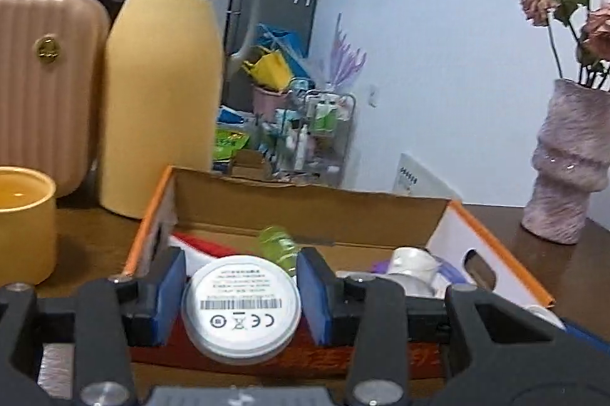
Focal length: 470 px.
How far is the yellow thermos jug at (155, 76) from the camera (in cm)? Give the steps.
Real size ≈ 13.4 cm
Endpoints: (104, 65), (222, 91)
Apparent size = sqrt((222 - 104)^2 + (91 - 65)^2) = 121 px
Depth = focal length * real size / apparent size = 470 * 13.4 / 121 = 52.0 cm
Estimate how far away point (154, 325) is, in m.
0.097
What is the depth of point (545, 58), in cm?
92.5
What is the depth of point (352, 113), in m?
2.118
